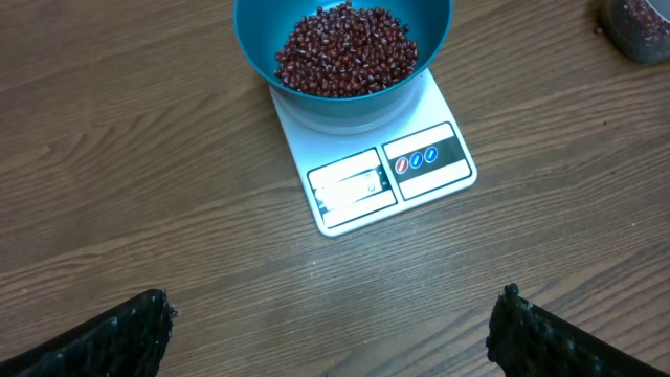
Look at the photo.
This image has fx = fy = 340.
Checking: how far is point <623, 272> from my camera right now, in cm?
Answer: Depth: 29.1 centimeters.
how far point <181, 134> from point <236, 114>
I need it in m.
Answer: About 0.060 meters.
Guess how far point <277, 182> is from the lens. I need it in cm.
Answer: About 33.1 centimeters from the camera.
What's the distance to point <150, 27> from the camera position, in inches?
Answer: That's 15.5 inches.
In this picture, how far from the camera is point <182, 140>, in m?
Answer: Roughly 0.350 meters.
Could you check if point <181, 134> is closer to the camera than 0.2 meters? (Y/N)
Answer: N
